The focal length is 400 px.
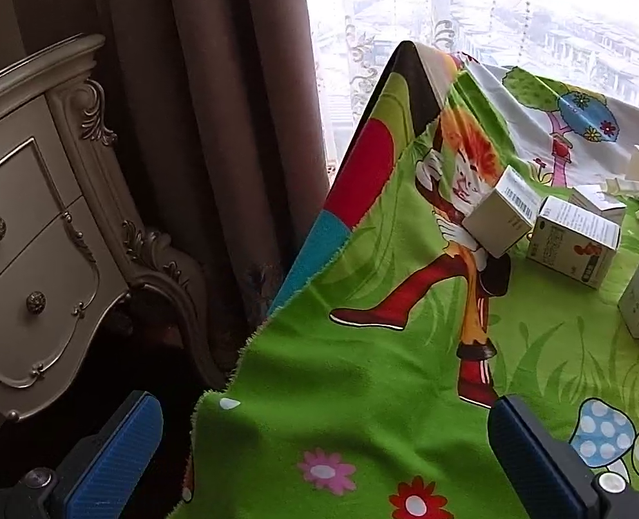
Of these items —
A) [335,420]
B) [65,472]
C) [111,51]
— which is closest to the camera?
[65,472]

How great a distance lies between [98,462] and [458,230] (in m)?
0.262

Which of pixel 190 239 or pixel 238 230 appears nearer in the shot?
pixel 238 230

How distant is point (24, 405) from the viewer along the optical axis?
0.394m

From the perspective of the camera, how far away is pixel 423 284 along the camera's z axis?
0.745 ft

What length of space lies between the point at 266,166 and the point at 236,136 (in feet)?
0.209

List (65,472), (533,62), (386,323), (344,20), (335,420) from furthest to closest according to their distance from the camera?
1. (344,20)
2. (533,62)
3. (386,323)
4. (335,420)
5. (65,472)

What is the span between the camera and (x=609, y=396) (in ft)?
0.603

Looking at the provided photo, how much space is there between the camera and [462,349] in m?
0.225

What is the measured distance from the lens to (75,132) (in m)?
0.405

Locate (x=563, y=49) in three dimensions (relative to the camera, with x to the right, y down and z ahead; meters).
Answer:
(0.339, -0.299, 0.423)

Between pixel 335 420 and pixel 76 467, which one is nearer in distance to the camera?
pixel 76 467

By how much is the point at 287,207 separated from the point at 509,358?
394 millimetres

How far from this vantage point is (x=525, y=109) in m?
0.431

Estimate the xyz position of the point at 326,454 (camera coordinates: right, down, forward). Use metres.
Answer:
(0.003, 0.081, 0.152)

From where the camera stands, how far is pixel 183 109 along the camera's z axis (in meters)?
0.444

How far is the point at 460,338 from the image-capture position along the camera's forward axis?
228 mm

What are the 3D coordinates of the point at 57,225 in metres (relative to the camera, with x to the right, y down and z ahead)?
(-0.325, -0.047, 0.417)

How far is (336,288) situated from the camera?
21.0cm

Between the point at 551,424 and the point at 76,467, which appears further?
the point at 551,424

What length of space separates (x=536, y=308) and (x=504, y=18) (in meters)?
0.434

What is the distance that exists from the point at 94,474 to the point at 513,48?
0.615m

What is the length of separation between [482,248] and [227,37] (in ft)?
1.119
